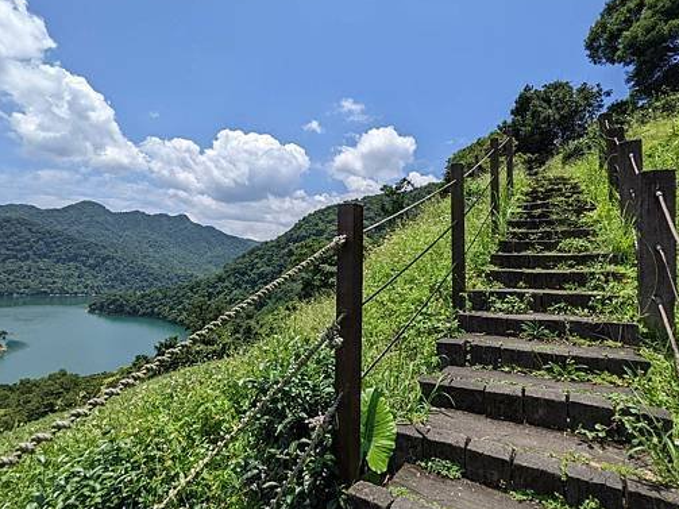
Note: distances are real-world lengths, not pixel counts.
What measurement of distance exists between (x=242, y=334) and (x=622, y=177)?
6.31 metres

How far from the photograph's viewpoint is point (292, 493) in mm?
1997

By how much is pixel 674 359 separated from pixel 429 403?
152 cm

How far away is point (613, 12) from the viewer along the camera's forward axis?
1836 cm

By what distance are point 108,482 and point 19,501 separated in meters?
0.43

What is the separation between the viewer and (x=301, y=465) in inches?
76.4

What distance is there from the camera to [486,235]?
17.3 feet

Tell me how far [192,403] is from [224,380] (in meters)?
0.39

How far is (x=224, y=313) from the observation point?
158cm

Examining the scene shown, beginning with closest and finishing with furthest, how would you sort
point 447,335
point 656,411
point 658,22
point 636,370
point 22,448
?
1. point 22,448
2. point 656,411
3. point 636,370
4. point 447,335
5. point 658,22

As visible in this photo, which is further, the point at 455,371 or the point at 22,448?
the point at 455,371

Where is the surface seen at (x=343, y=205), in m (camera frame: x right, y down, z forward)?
(0.02, -0.24, 2.01)

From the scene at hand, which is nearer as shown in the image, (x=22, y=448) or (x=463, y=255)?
(x=22, y=448)

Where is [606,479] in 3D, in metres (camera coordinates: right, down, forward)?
(1.17, 0.99, 1.87)

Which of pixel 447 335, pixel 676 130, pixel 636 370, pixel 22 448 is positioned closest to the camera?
pixel 22 448

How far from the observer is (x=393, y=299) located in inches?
200

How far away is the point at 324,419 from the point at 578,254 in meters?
3.54

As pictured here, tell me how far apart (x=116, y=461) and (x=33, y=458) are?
1022mm

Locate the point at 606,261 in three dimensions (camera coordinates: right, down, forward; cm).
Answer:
(263, 6, 413)

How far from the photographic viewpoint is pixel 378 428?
220cm

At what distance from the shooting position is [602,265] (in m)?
4.06

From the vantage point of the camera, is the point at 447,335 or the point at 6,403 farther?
the point at 6,403

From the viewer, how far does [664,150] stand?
667cm
